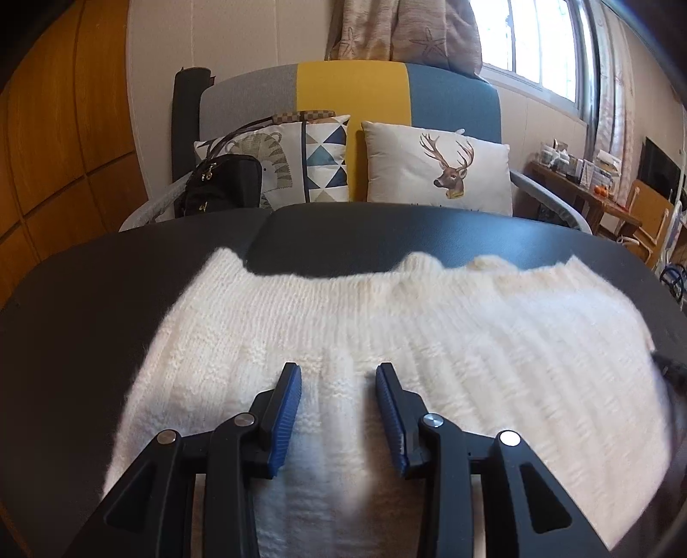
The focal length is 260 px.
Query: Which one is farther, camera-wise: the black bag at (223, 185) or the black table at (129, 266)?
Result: black bag
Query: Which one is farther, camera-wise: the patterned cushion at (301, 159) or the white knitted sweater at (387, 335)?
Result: patterned cushion
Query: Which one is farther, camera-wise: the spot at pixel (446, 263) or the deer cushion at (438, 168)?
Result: deer cushion at (438, 168)
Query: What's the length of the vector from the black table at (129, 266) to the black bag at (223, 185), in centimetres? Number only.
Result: 42
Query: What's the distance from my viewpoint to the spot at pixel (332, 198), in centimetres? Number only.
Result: 74
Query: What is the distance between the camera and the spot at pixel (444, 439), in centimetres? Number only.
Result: 7
